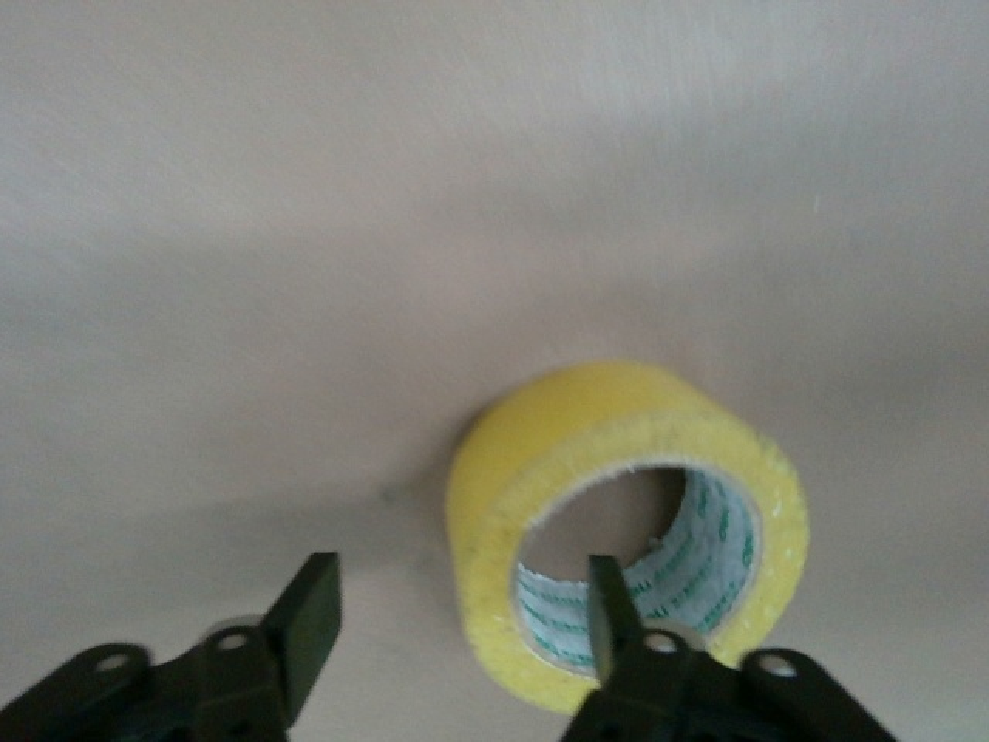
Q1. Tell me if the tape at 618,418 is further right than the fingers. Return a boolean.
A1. true

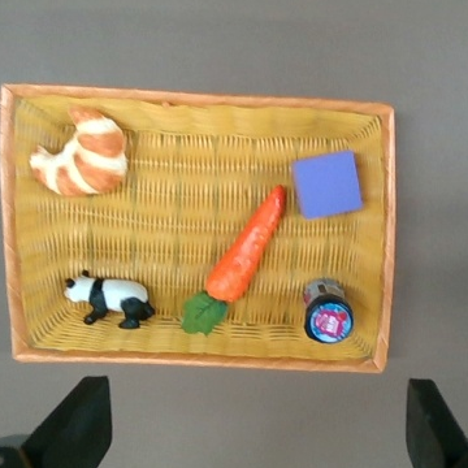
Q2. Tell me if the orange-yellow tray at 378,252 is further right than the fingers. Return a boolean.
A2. true

